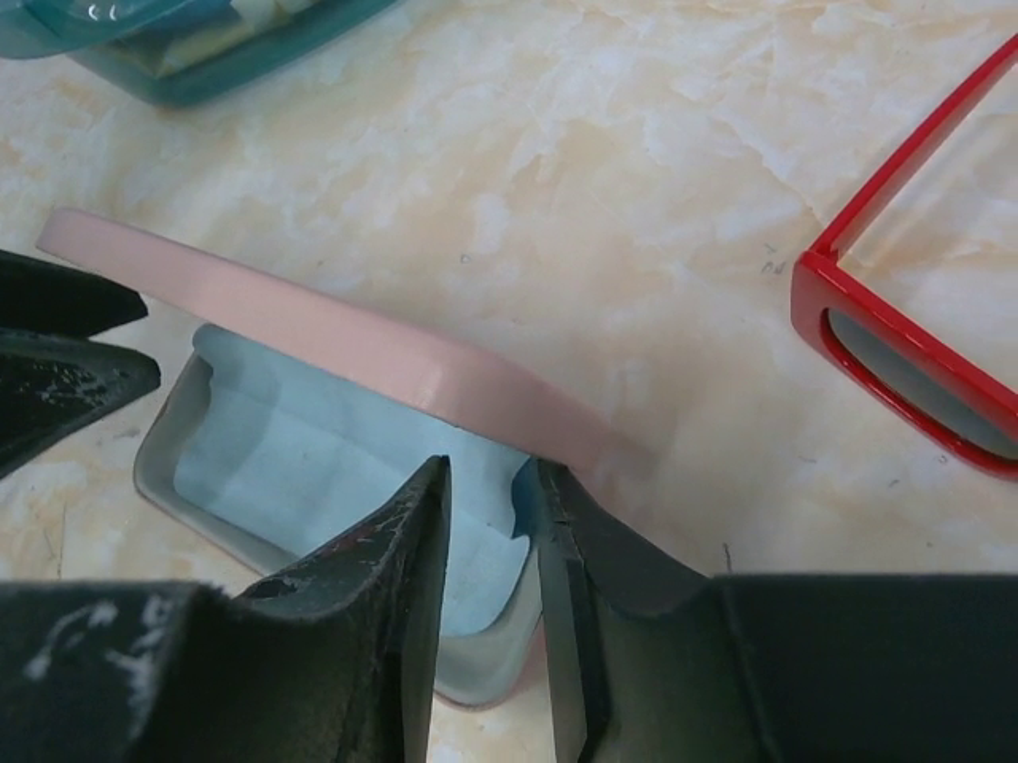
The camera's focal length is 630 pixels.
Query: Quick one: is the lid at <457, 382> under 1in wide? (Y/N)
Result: Y
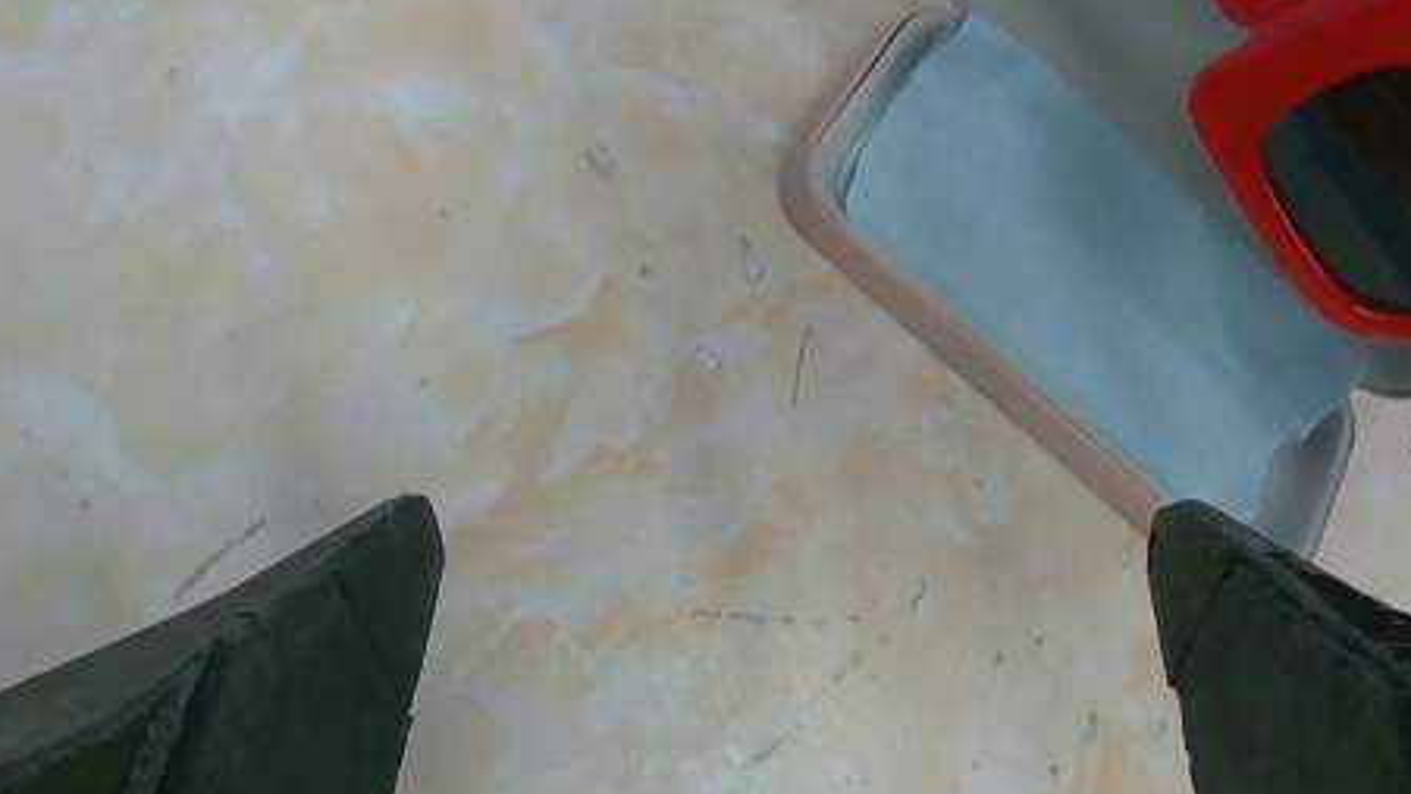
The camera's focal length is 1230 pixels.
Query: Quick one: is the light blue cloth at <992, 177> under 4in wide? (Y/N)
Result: Y
